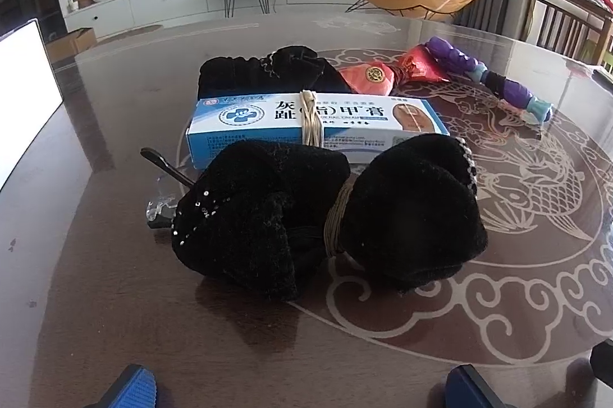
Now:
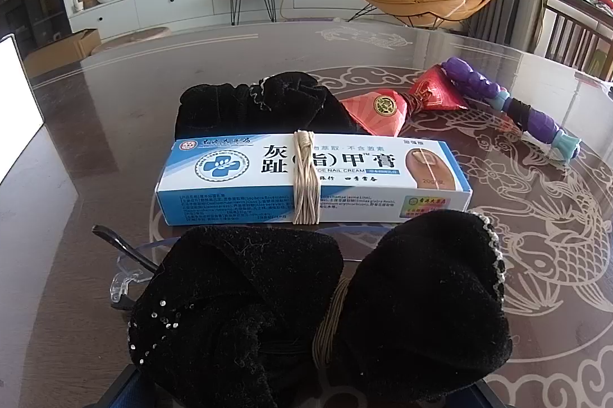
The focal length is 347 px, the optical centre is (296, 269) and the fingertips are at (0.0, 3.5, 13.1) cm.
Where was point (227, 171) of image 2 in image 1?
[246, 118]
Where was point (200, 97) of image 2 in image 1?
[218, 66]
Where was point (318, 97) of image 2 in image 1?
[318, 65]
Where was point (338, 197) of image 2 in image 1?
[338, 137]
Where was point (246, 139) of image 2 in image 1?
[260, 97]
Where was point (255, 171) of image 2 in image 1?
[270, 118]
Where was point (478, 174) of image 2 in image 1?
[458, 130]
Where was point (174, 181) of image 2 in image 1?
[202, 126]
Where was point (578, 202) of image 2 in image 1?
[551, 155]
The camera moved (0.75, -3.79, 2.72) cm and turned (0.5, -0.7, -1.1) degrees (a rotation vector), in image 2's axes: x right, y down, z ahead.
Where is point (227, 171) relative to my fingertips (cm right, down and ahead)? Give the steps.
Match in image 1: (246, 118)
Lens distortion: too large to triangulate
Estimated depth ≈ 15.3 cm
Right of the camera ≈ -3.2 cm
Down from the camera ≈ -4.5 cm
Offset = (right, down, depth) - fingertips = (-3.2, -4.5, 15.3) - (0.0, 3.5, 13.1) = (-3.2, -8.0, 2.2) cm
Between the fingers? no
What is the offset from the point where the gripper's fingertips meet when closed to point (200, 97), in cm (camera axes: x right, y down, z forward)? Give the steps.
Match in image 1: (218, 66)
Lens distortion: too large to triangulate
Estimated depth ≈ 17.8 cm
Right of the camera ≈ -5.6 cm
Down from the camera ≈ -10.0 cm
Offset = (right, down, depth) - fingertips = (-5.6, -10.0, 17.8) - (0.0, 3.5, 13.1) = (-5.6, -13.5, 4.7) cm
Between the fingers? no
